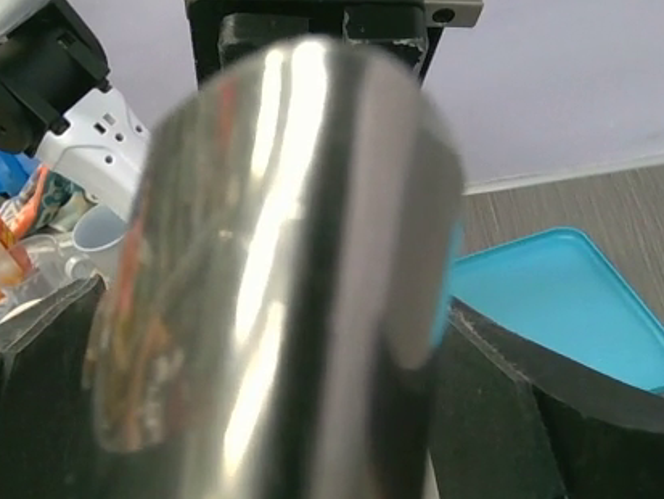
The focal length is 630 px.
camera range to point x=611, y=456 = 7.6cm.
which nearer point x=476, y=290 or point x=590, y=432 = Point x=590, y=432.
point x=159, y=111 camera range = 73.1cm.
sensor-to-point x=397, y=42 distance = 15.5cm.
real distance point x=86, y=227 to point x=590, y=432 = 68.6cm.
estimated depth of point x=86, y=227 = 69.0cm.
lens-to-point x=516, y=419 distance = 9.7cm.
